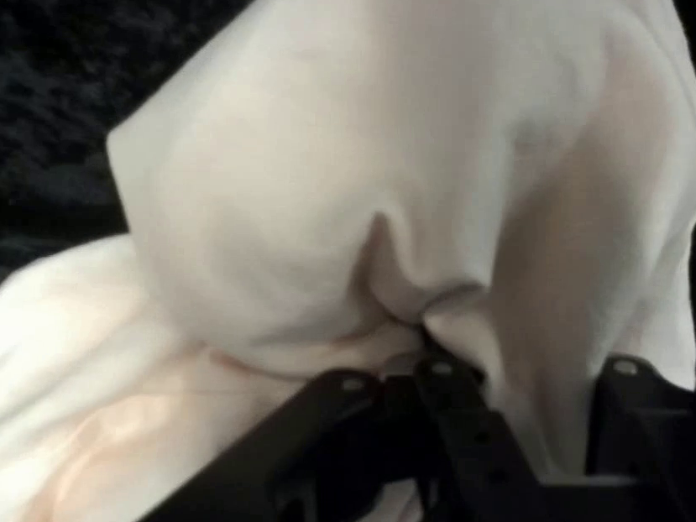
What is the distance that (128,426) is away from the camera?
5.68 inches

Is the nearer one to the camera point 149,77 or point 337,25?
point 337,25

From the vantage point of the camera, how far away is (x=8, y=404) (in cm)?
14.8

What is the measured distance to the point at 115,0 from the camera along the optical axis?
16.5 centimetres

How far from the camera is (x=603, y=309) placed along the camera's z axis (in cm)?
13.6

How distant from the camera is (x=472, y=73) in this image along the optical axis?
5.05 inches

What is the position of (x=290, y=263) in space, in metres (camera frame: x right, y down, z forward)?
(-0.012, 0.000, 0.133)

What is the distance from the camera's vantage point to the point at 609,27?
0.13m

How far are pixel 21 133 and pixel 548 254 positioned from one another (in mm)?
144

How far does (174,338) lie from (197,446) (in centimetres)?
2.6

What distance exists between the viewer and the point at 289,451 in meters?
0.10

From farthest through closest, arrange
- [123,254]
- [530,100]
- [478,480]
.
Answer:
[123,254], [530,100], [478,480]

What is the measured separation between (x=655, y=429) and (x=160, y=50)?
149 mm

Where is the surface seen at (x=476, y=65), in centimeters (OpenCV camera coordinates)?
(2.7, -4.1, 12.8)

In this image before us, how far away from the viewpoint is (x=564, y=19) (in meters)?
0.13

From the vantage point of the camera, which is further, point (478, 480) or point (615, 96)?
point (615, 96)

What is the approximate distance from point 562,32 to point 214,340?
0.334ft

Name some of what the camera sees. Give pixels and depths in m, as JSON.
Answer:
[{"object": "peach rag", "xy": [317, 136], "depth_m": 0.132}]
